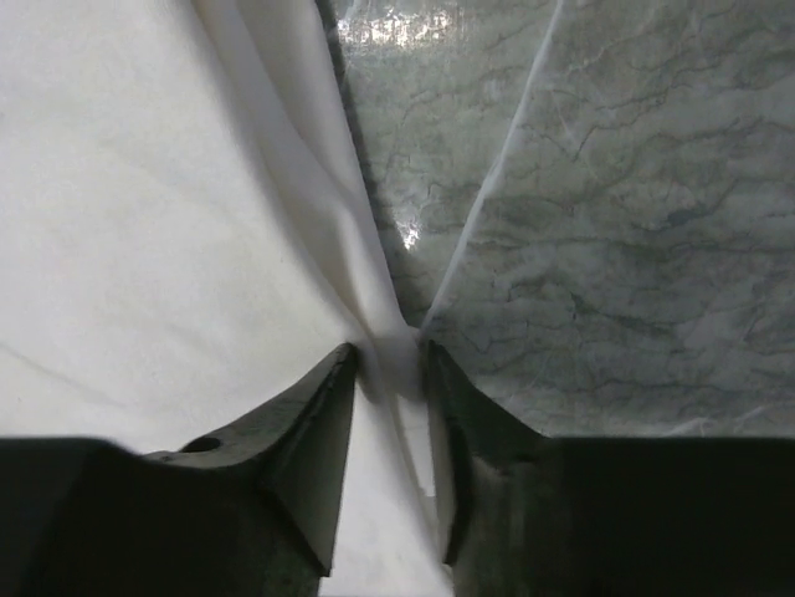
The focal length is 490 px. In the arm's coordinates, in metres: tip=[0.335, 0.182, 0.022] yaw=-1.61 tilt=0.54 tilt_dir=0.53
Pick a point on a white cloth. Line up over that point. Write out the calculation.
White cloth: at (191, 254)
Where the gripper would land: (389, 356)
Error right in the picture ~ -0.057 m
Error up in the picture ~ 0.031 m
Picture right, in the arm's axes = (cos(yaw), sin(yaw)) = (cos(-1.61), sin(-1.61)) = (-0.039, -0.999)
Picture up, in the arm's axes = (-sin(yaw), cos(yaw)) = (0.999, -0.039)
Move = error right * picture right + error up * picture up = -0.057 * (-0.039, -0.999) + 0.031 * (0.999, -0.039) = (0.033, 0.056) m
New position = tip + move = (0.335, 0.182) + (0.033, 0.056) = (0.368, 0.238) m
Distance to move = sqrt(0.033**2 + 0.056**2) = 0.065 m
Lined up before moving (within 0.02 m)? 0.065 >= 0.02, so no
